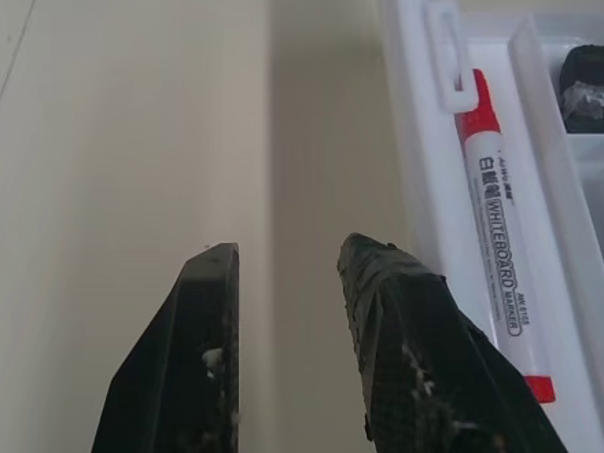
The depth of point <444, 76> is 12.6 cm.
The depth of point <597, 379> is 19.3 cm.
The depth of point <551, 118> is 22.8 cm.
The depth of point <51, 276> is 19.7 cm.
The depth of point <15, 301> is 19.3 cm.
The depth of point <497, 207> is 20.1 cm.
